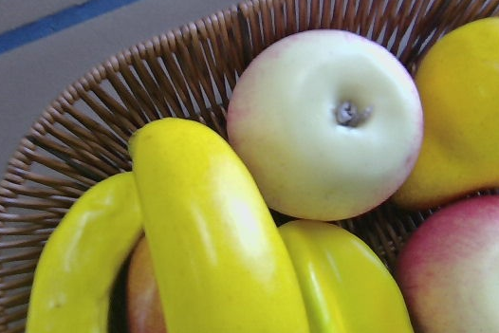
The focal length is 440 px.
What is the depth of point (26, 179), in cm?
21.3
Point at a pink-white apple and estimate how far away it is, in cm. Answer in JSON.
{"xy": [453, 262], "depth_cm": 19.2}
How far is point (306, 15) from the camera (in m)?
0.20
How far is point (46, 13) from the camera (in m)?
0.27
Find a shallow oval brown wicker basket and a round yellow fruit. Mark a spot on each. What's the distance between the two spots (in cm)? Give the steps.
Shallow oval brown wicker basket: pixel (402, 4), depth ≈ 21.0 cm
Round yellow fruit: pixel (462, 80), depth ≈ 18.3 cm
Difference in the image plane ≈ 4.5 cm
Depth difference = 21.0 - 18.3 = 2.7 cm
Straight-line distance = √(difference in the image plane² + depth difference²) = √(4.5² + 2.7²) = 5.2 cm
